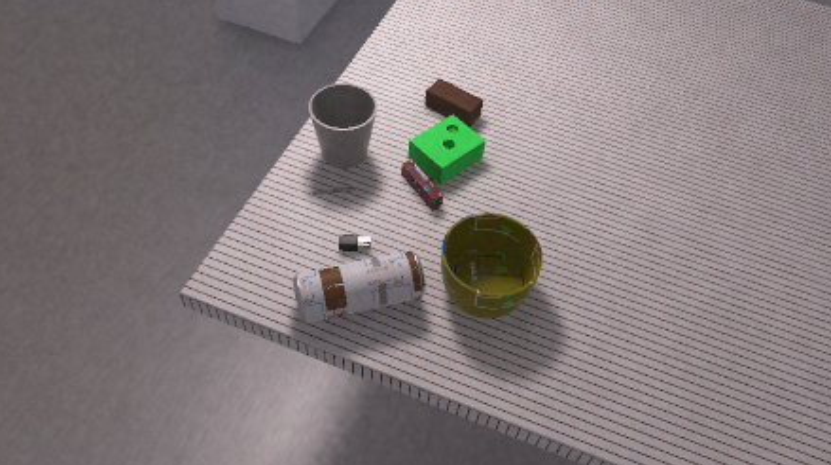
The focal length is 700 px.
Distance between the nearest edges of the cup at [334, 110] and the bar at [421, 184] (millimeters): 49
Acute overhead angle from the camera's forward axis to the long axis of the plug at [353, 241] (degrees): 85
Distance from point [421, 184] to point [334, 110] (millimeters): 150
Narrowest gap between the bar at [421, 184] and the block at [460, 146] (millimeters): 12
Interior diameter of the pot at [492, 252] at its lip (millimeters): 103
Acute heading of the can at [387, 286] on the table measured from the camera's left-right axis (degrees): 16
